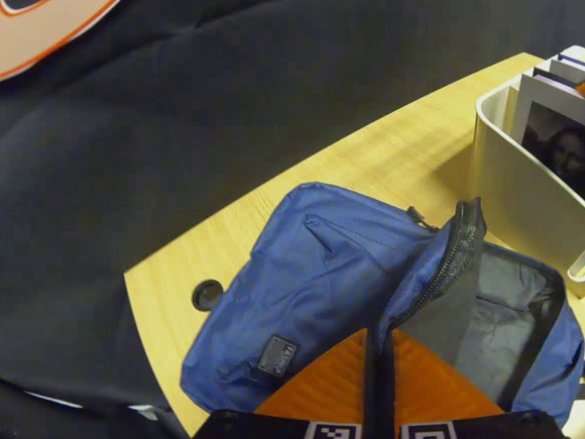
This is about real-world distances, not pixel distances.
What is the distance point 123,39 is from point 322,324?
0.359 meters

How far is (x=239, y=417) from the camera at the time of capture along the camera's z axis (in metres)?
0.077

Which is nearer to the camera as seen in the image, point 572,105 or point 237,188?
point 572,105

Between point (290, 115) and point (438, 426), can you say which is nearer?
point (438, 426)

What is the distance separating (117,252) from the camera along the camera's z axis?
0.448m

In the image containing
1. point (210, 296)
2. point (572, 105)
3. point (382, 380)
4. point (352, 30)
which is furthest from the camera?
point (210, 296)

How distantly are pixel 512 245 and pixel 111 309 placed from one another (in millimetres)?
660

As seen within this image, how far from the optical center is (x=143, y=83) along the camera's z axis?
0.913ft

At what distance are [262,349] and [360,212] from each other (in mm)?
194

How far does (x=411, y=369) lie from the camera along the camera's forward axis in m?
0.104

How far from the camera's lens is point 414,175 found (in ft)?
1.552

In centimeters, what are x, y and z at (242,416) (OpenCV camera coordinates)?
(-1.9, 6.5, 7.8)

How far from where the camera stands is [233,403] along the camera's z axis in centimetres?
25.0

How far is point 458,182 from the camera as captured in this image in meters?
0.442

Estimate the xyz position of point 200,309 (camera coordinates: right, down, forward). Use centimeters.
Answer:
(-13.9, 14.6, 44.1)

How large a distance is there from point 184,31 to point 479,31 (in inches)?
19.94

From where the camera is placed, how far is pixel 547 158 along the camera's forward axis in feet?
0.842
